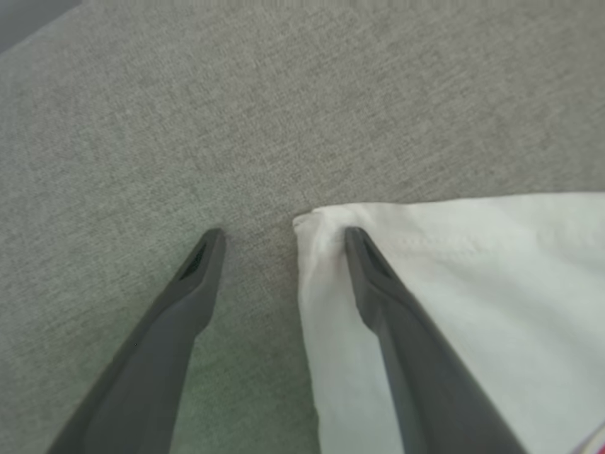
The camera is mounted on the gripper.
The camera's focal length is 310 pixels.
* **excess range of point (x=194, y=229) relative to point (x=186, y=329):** 21 millimeters.
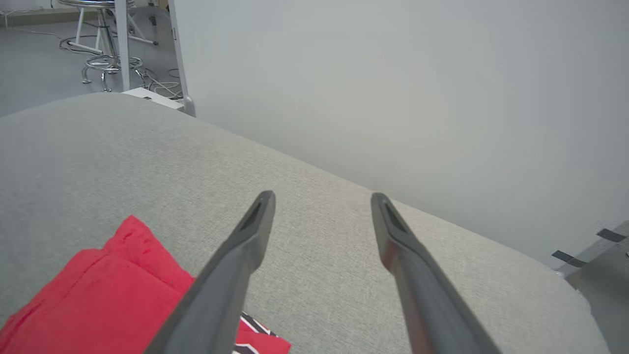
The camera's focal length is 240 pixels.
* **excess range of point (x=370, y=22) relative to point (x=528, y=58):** 86 millimeters.
